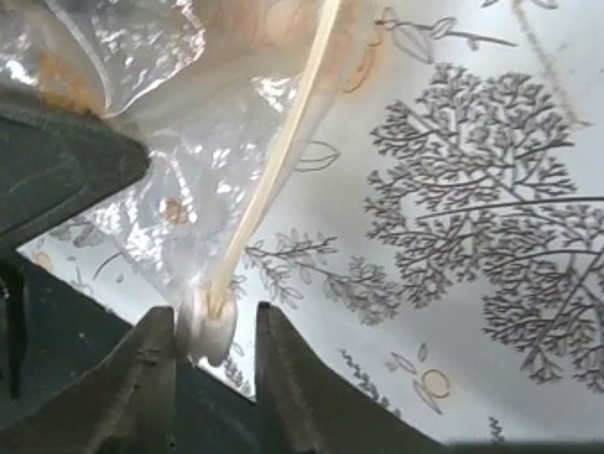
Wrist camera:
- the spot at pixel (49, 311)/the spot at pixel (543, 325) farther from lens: spot at pixel (49, 311)
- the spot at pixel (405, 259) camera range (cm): 18
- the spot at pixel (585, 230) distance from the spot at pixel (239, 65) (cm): 8
